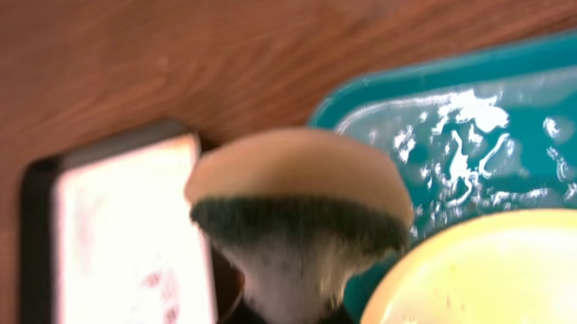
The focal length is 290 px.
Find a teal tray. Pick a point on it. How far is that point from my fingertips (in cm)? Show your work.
Where the fingertips would meet: at (286, 266), depth: about 9.5 cm
Teal tray: at (467, 116), depth: about 16.6 cm
Forward = object depth - fingertip depth = 16.6 - 9.5 = 7.1 cm
Right of the fingertips: about 10.3 cm
Down from the fingertips: about -6.0 cm
Distance = sqrt(forward^2 + right^2 + down^2) = sqrt(7.1^2 + 10.3^2 + (-6.0)^2) = 13.9 cm
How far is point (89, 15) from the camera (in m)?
0.307
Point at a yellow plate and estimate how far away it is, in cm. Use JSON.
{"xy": [488, 274], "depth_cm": 15.2}
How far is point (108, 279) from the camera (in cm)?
23.7
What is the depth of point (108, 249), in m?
0.241
